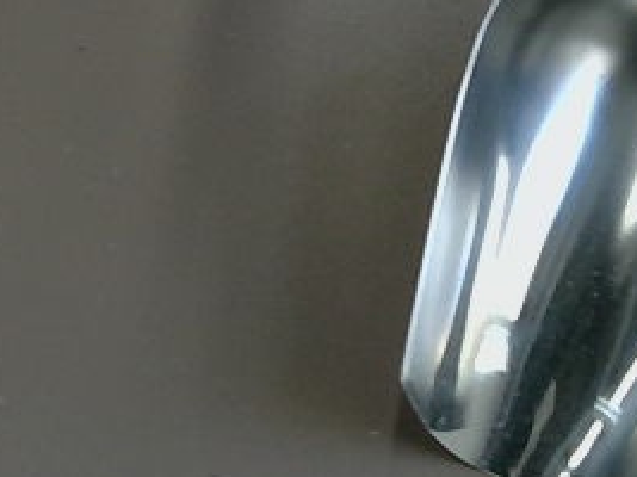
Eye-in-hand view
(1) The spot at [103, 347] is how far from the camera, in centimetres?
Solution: 29.4 cm
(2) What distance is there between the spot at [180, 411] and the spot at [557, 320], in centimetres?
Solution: 10.1 cm
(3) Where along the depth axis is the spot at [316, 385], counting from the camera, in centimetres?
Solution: 28.7 cm
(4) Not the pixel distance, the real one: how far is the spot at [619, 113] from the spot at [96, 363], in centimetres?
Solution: 14.8 cm
